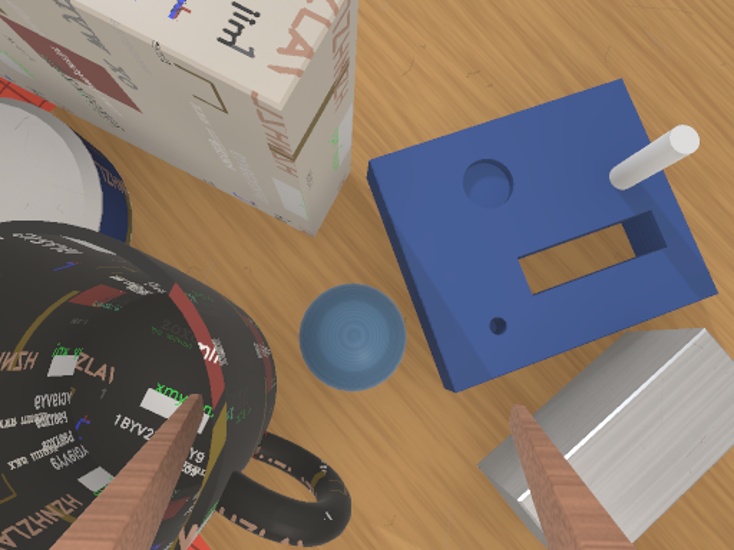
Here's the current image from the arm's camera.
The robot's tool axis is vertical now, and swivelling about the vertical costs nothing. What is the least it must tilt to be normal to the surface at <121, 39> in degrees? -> 90
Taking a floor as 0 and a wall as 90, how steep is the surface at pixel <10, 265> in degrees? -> 90
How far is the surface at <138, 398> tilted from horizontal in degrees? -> 0
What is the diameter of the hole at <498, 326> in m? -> 0.007
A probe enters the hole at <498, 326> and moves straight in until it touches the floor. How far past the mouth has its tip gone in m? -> 0.013
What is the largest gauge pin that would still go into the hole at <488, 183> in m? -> 0.020
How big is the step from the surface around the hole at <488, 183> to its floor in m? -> 0.005
